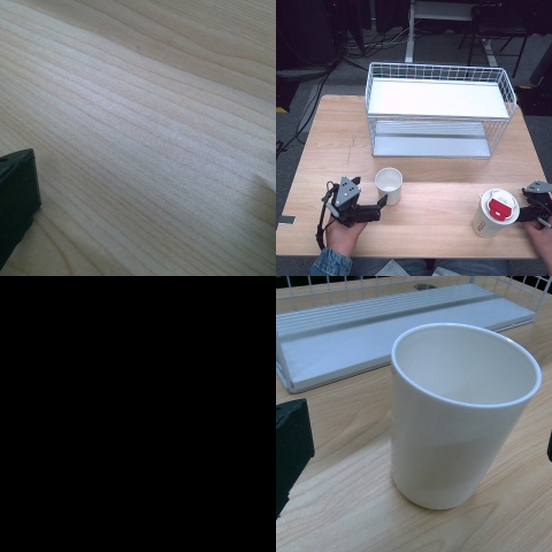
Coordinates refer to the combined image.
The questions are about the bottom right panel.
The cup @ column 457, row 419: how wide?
6.0cm
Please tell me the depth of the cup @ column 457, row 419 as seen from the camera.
10.3cm
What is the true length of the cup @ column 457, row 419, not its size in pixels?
11.2cm
